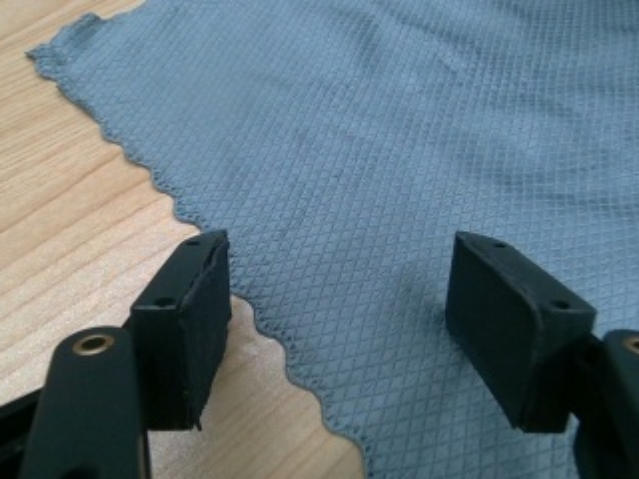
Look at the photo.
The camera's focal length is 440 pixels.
camera to the cloth near (x=474, y=128) distance pls
A. 243 mm
B. 143 mm
C. 414 mm
D. 84 mm
B. 143 mm

What is the distance between pixel (x=440, y=270) and the cloth near (x=474, y=128), measured point to point?
A. 86 mm
B. 57 mm
B. 57 mm

So how far is pixel (x=206, y=138) from pixel (x=520, y=396)?
A. 67 mm
B. 111 mm
B. 111 mm

For this image, determine the depth of pixel (x=520, y=396).
A. 41 mm
B. 69 mm
B. 69 mm

